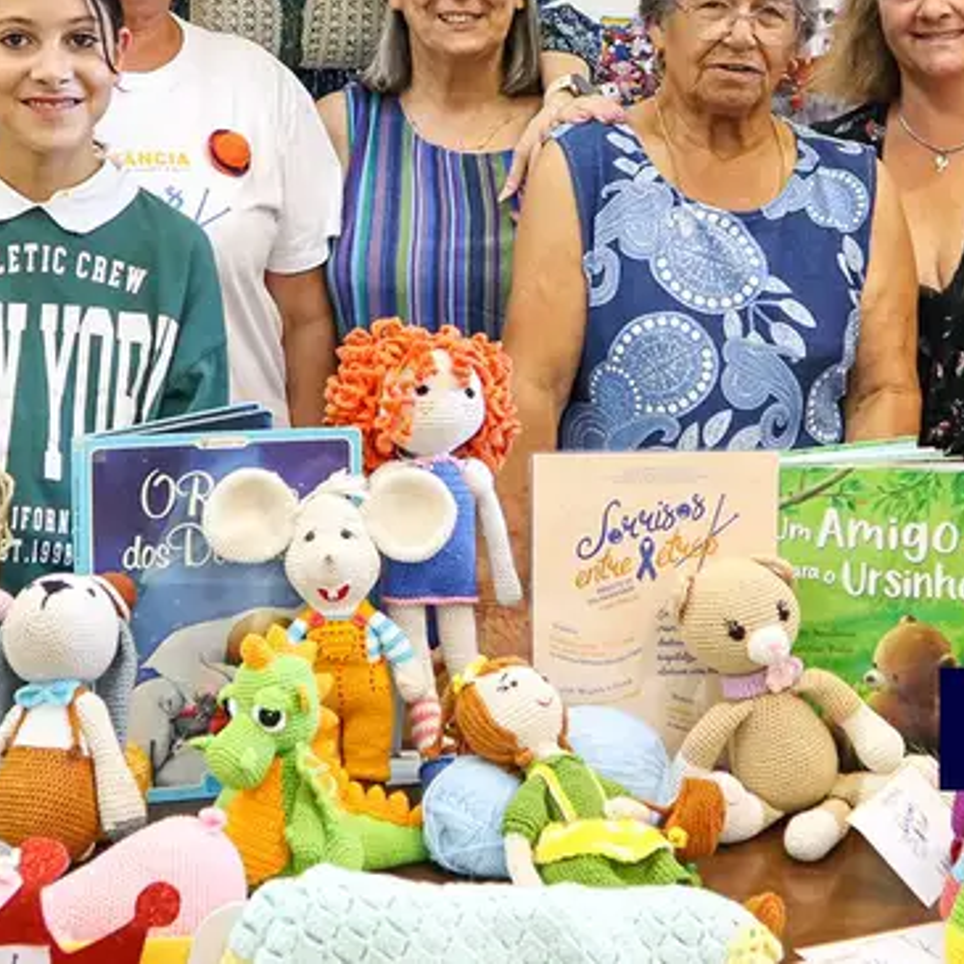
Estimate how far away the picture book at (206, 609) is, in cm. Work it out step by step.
Endpoints: (198, 429), (198, 802)
Actual span ≈ 35.0 cm
Span in the image = 802 − 429 = 373 px
Focal length ≈ 1880 px
Depth = focal length × actual span ÷ span in the image = 1880 × 35.0 ÷ 373 = 176.4 cm
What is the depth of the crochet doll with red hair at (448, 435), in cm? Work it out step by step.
Endpoints: (442, 328), (451, 681)
Actual span ≈ 33.8 cm
Span in the image = √((451 − 442)² + (681 − 328)²) = 353 px
Depth = focal length × actual span ÷ span in the image = 1880 × 33.8 ÷ 353 = 180.0 cm
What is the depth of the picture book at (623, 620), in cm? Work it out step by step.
Endpoints: (670, 453), (670, 749)
Actual span ≈ 28.5 cm
Span in the image = 749 − 453 = 296 px
Depth = focal length × actual span ÷ span in the image = 1880 × 28.5 ÷ 296 = 181.0 cm
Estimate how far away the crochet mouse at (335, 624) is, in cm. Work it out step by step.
Endpoints: (382, 466), (382, 783)
Actual span ≈ 28.7 cm
Span in the image = 783 − 466 = 317 px
Depth = focal length × actual span ÷ span in the image = 1880 × 28.7 ÷ 317 = 170.2 cm
